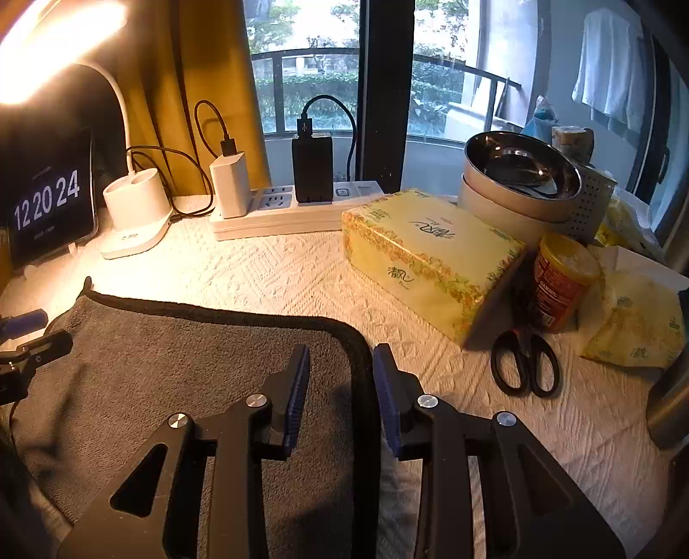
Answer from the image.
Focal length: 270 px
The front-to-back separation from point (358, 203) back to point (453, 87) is 124.6 centimetres.
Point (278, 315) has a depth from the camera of 18.1 centimetres.
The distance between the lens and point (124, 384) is 12.5 centimetres.
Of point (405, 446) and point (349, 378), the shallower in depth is point (405, 446).
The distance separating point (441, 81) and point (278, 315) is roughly 218.8 centimetres.
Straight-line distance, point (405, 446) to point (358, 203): 23.6 centimetres.
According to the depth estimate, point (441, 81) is 149.9 centimetres from the camera.
